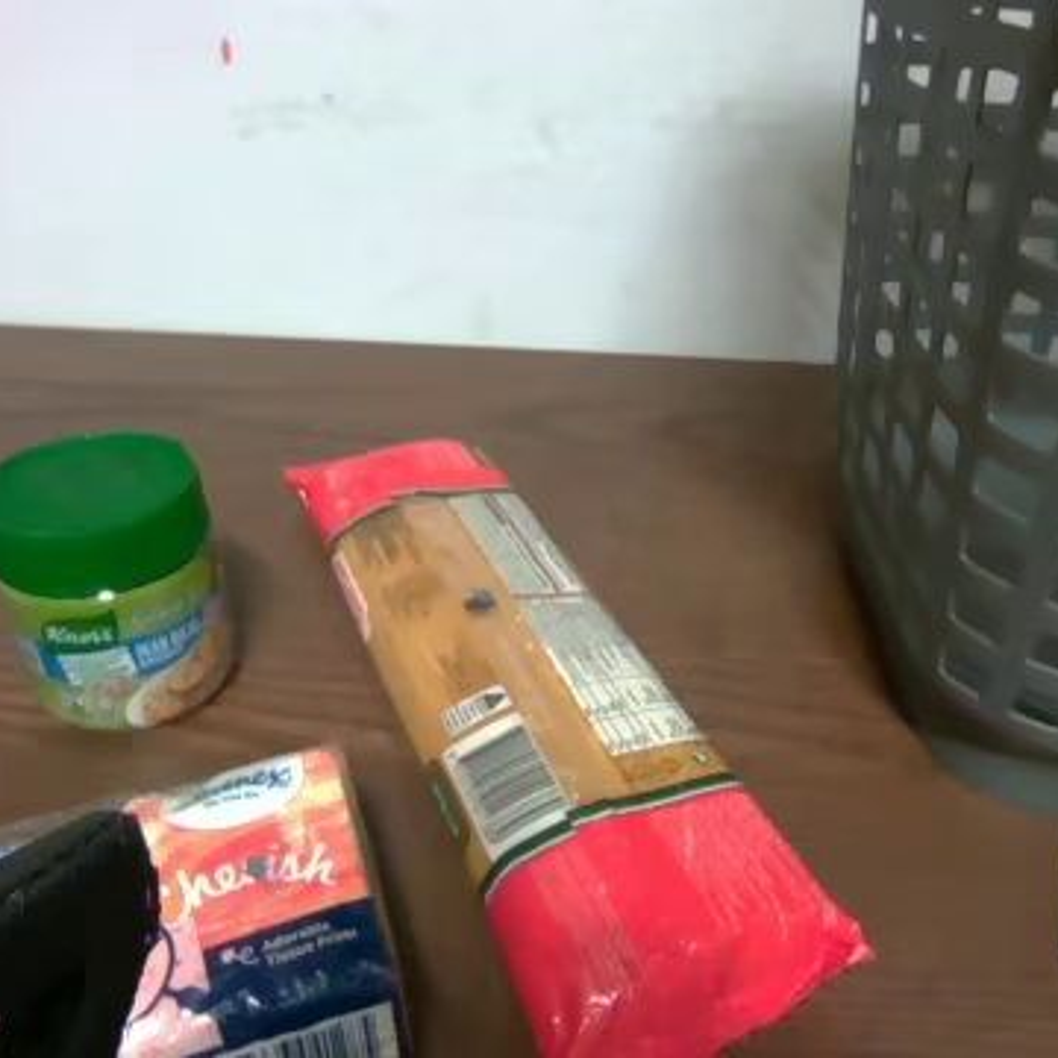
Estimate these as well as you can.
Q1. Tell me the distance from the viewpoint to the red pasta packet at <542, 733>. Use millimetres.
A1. approx. 290 millimetres

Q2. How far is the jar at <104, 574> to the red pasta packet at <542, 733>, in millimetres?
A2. approx. 140 millimetres

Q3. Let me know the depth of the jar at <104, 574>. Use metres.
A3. approx. 0.286 metres

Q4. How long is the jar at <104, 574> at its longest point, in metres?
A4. approx. 0.100 metres

